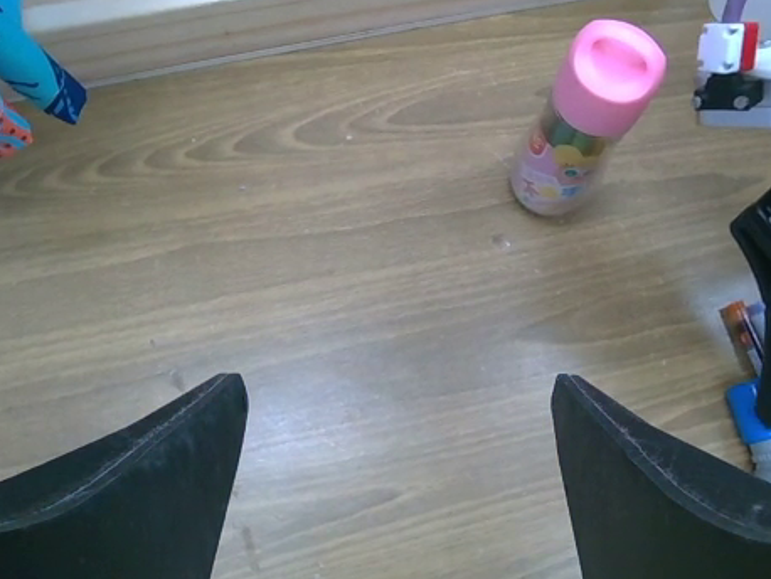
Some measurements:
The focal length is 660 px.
- Width of the pink-capped bottle greater than 68 mm?
= Nope
- I'd like the distance from the camera to the pink-capped bottle. Give it in mm.
= 276
